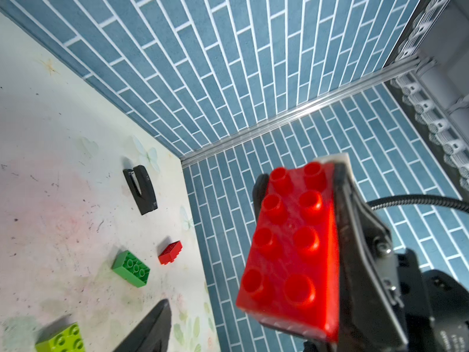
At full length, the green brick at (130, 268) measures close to 6.9 cm.
